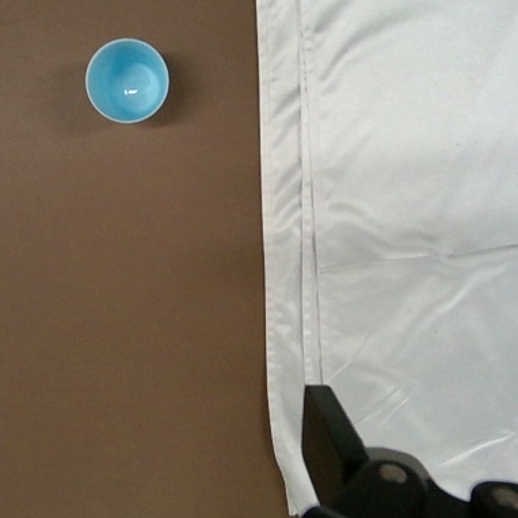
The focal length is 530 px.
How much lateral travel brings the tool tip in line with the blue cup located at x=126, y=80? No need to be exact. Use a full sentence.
To line the gripper up with the blue cup located at x=126, y=80, it needs to move 5 centimeters left.
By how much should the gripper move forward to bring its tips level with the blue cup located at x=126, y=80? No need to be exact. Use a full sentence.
The forward distance from the fingertips along the gripper's axis to the blue cup located at x=126, y=80 is 41 centimeters.
